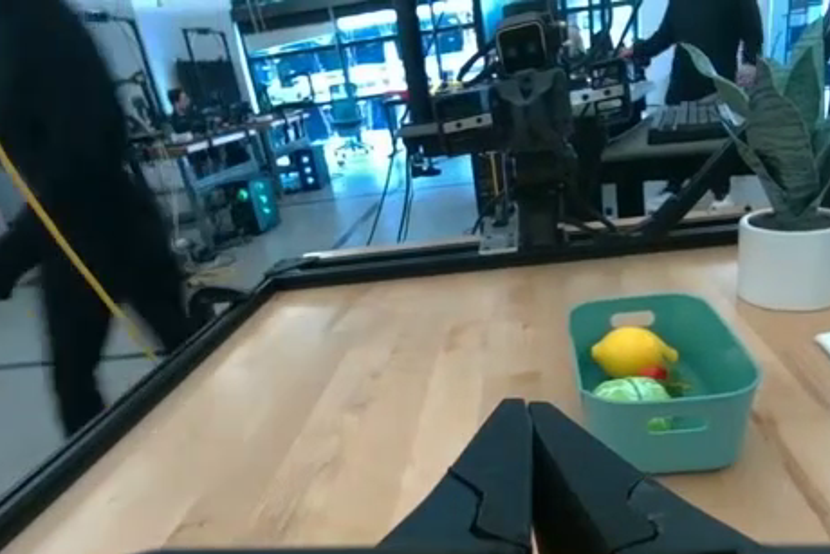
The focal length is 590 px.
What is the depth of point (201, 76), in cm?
434.0
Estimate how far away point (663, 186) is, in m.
1.07
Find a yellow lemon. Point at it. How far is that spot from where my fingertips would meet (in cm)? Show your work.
Where the fingertips would meet: pixel (533, 433), depth ≈ 11.0 cm
Yellow lemon: pixel (632, 350), depth ≈ 41.4 cm
Ahead = object depth - fingertip depth = 41.4 - 11.0 = 30.4 cm
Right of the fingertips ≈ 9.8 cm
Down from the fingertips ≈ -0.5 cm
Distance = sqrt(ahead^2 + right^2 + down^2) = sqrt(30.4^2 + 9.8^2 + (-0.5)^2) = 31.9 cm
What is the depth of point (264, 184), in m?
4.46
